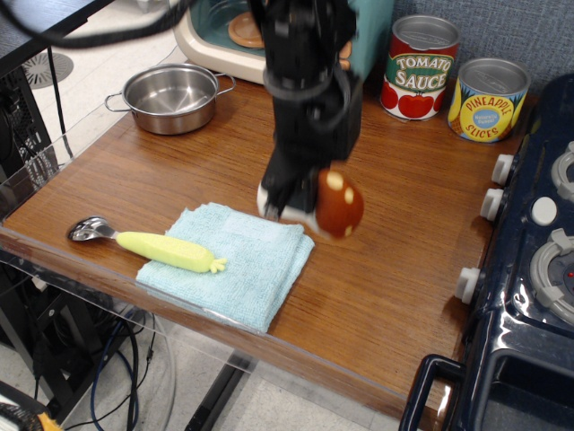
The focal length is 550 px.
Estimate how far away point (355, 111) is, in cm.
31.5
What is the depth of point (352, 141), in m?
0.327
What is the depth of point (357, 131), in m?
0.334
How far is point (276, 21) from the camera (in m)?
0.283
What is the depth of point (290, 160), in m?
0.330
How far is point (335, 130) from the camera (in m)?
0.313
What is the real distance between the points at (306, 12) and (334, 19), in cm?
1.7
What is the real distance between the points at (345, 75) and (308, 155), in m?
0.053
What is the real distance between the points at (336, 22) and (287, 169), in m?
0.088
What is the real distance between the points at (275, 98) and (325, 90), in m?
0.030
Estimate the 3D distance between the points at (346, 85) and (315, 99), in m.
0.019
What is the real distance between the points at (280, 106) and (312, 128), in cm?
2.3
